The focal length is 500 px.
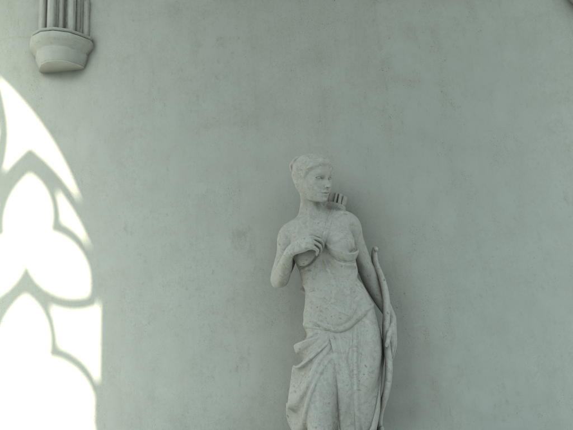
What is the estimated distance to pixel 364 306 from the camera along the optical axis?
332 centimetres

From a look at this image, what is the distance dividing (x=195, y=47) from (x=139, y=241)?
1744 millimetres

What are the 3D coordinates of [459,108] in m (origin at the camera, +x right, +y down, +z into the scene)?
(1.39, -0.86, 4.01)

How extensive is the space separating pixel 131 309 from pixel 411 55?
122 inches

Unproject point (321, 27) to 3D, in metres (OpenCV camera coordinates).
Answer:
(0.30, -1.61, 4.24)

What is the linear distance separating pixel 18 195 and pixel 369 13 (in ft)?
11.1

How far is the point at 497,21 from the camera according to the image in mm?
4094

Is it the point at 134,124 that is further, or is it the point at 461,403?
the point at 134,124

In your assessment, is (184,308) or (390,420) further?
(184,308)

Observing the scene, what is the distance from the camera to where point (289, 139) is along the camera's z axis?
162 inches

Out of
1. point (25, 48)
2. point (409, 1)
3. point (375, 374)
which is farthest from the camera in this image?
point (25, 48)

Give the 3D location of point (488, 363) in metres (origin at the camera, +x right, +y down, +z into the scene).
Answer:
(1.50, 1.09, 3.67)

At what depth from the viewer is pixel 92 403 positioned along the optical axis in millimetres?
3913

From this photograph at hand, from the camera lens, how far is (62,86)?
14.4 ft

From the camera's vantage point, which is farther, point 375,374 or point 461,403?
point 461,403

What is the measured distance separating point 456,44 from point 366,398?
288cm

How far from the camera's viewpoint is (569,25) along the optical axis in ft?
13.2

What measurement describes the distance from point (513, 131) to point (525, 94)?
319mm

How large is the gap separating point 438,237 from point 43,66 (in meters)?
3.63

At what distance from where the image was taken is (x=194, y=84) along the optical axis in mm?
4272

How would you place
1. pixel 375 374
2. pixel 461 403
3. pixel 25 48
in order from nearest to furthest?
pixel 375 374 → pixel 461 403 → pixel 25 48

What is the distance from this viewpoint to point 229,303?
393cm

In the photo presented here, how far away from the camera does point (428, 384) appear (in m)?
3.69
